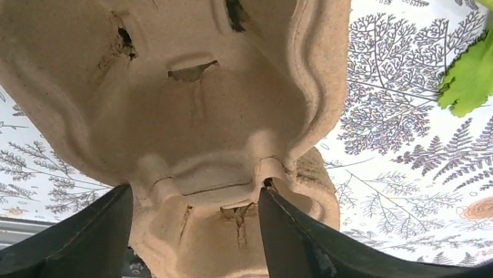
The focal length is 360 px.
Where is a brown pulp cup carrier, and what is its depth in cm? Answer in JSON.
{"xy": [174, 59], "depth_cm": 15.2}
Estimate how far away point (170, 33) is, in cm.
14.4
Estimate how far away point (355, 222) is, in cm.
32.7
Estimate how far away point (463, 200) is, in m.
0.303
